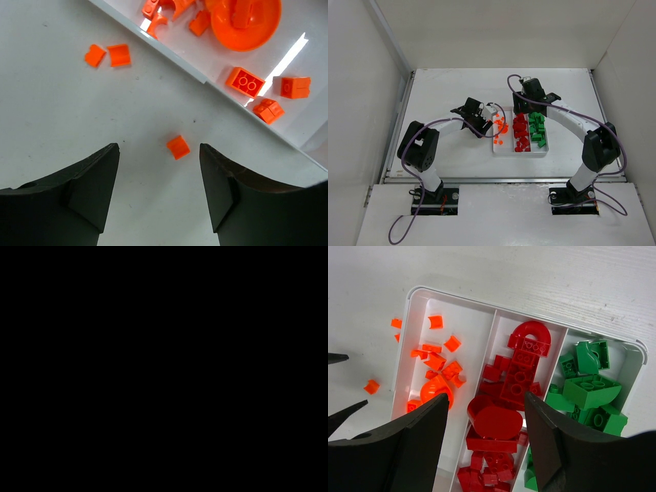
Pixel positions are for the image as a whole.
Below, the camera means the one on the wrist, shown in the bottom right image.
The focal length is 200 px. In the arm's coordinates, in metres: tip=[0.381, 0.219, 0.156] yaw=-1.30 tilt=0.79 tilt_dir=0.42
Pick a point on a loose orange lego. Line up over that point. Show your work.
Loose orange lego: pixel (371, 386)
Spot straight below the gripper: (502, 377)
Error right in the picture: about -0.200 m
Error up in the picture: about -0.017 m
Picture right, in the arm's axes = (cos(yaw), sin(yaw)) = (cos(-1.30), sin(-1.30)) = (0.267, -0.964)
Picture up, in the arm's axes = (-sin(yaw), cos(yaw)) = (0.964, 0.267)
Move = error right * picture right + error up * picture up = -0.200 * (0.267, -0.964) + (-0.017) * (0.964, 0.267) = (-0.070, 0.188) m
Goal = tip + move = (0.381, 0.219) + (-0.070, 0.188) = (0.311, 0.407) m
Distance to move = sqrt((-0.070)^2 + 0.188^2) = 0.201 m
Lined up already (within 0.02 m)? 0.201 >= 0.02, so no
